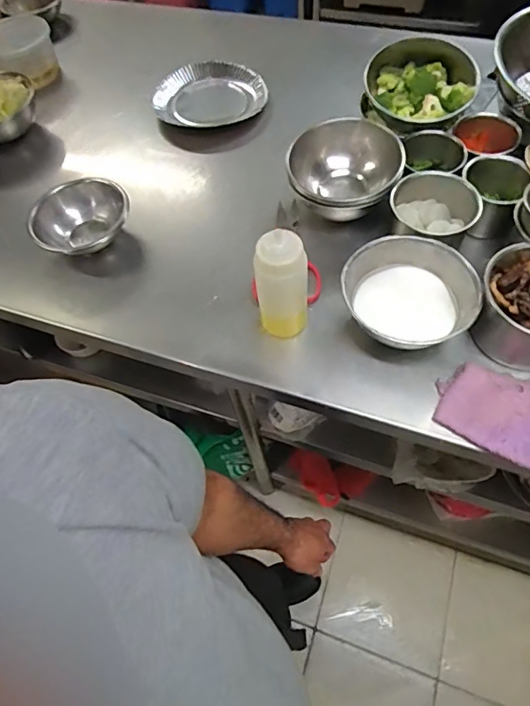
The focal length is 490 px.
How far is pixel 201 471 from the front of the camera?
399 millimetres

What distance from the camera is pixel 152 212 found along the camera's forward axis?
85.7cm

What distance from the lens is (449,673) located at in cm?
122.8

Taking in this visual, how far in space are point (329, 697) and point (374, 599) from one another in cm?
24.1

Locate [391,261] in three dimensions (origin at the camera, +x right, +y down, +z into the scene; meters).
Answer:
(0.177, -0.128, 0.677)

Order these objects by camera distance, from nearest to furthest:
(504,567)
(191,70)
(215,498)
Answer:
(215,498) < (191,70) < (504,567)

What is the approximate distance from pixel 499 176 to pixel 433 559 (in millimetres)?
978

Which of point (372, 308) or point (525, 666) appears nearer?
point (372, 308)

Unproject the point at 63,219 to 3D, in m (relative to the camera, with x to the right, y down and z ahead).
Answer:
(-0.329, -0.219, 0.785)

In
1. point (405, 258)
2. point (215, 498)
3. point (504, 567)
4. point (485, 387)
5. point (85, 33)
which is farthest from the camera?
point (504, 567)

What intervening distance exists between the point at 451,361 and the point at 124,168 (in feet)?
2.277

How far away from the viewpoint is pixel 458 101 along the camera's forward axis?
72.5 centimetres

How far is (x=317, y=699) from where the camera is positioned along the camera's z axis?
1.195 metres

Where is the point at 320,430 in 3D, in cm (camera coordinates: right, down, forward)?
(10.7, 14.8, 94.4)

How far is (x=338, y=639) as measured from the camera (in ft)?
4.070

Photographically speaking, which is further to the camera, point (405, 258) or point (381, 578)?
point (381, 578)

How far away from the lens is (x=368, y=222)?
0.772m

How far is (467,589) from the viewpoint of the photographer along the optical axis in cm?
127.8

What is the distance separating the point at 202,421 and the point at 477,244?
1.977 feet

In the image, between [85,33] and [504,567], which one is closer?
[85,33]

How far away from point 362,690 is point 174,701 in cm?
119.5

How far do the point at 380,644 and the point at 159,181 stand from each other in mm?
1188

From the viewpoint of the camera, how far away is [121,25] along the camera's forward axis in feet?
3.650
